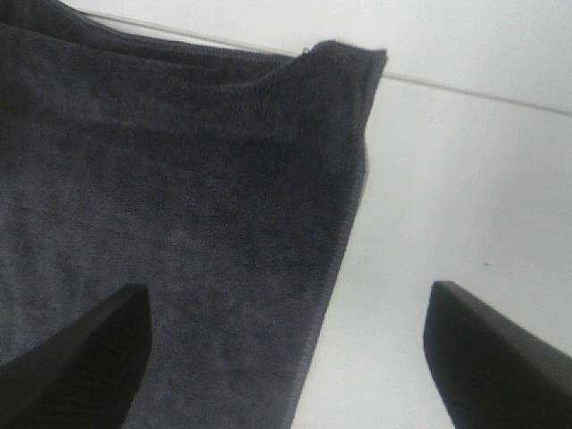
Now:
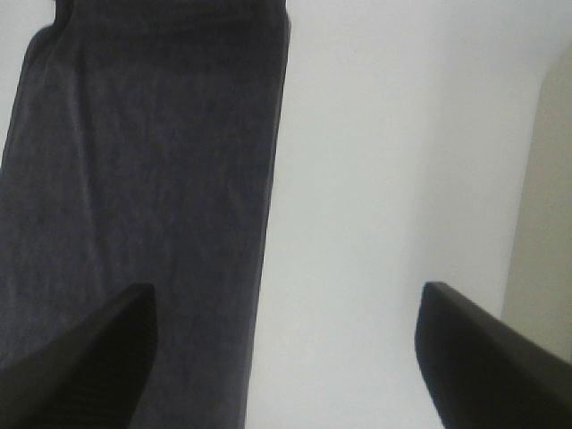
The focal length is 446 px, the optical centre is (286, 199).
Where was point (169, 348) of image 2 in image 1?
out of view
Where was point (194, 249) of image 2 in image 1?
out of view
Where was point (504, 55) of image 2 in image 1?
out of view
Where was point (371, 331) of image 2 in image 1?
out of view
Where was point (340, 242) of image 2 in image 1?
out of view
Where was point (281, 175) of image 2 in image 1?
out of view
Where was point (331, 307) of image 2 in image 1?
out of view
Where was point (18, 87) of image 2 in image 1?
out of view
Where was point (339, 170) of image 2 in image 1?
out of view
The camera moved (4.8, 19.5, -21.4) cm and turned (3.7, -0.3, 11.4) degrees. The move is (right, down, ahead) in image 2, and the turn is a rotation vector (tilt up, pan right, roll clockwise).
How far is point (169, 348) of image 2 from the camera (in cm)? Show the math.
Same point in image 1: out of view, so can't triangulate
Depth: about 44.7 cm
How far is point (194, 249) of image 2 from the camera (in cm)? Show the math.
Same point in image 1: out of view, so can't triangulate
Depth: about 45.2 cm
